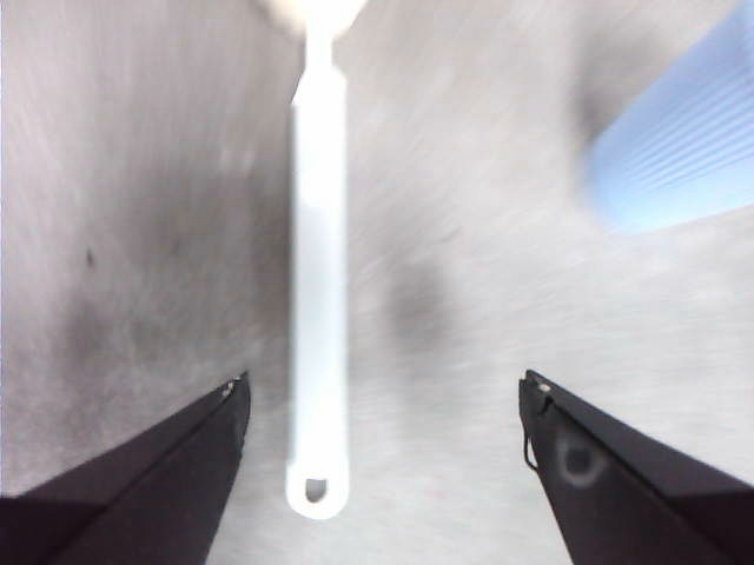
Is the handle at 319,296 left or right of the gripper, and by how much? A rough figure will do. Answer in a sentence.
Lining my fingers up with the handle at 319,296 takes a sideways move of 26 millimeters left.
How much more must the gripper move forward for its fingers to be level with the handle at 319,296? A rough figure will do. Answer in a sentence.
Only counting the approach direction, the handle at 319,296 is forward of the fingertip plane by 81 millimeters.
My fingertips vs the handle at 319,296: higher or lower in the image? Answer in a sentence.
The fingertips are lower in the image.
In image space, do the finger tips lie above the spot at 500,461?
Yes.
